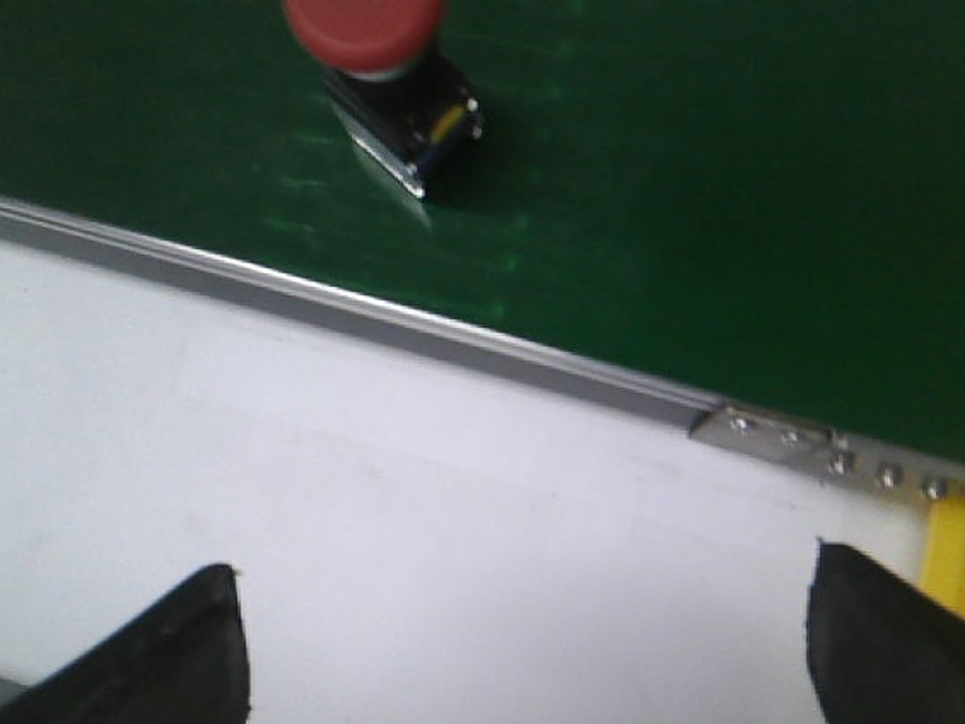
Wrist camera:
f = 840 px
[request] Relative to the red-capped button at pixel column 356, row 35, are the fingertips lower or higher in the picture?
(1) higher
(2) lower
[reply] 2
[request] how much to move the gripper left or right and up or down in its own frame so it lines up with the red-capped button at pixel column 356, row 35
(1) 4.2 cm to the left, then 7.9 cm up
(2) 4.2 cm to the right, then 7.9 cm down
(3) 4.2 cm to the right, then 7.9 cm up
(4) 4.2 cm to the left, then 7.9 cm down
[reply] 1
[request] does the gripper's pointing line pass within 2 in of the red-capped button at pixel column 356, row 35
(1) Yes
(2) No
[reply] 2
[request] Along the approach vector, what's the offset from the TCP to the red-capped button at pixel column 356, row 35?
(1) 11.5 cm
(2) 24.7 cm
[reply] 1
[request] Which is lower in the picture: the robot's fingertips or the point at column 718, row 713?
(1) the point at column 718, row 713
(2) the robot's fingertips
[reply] 1
